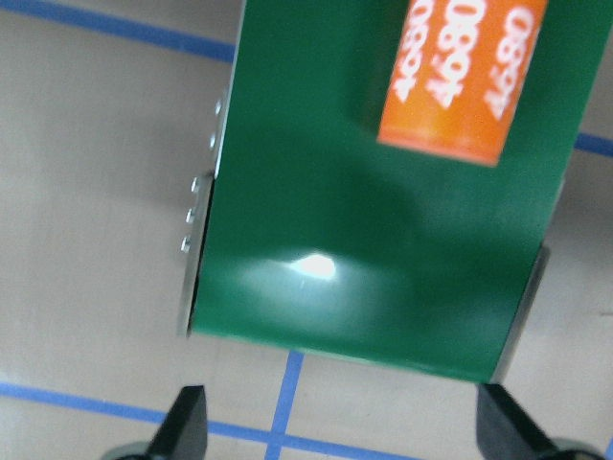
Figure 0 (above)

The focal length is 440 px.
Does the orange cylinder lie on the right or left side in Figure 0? right
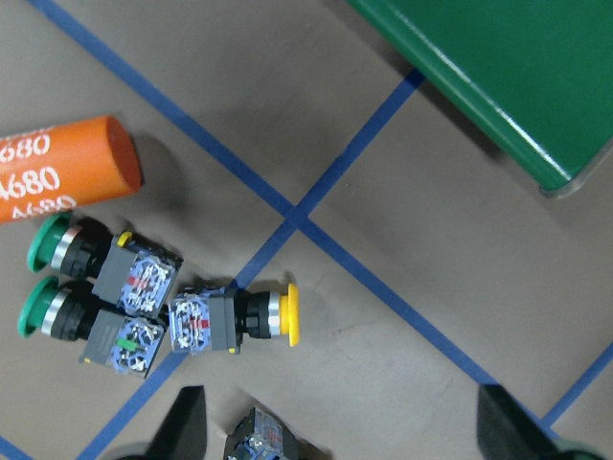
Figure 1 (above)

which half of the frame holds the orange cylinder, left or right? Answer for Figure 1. left
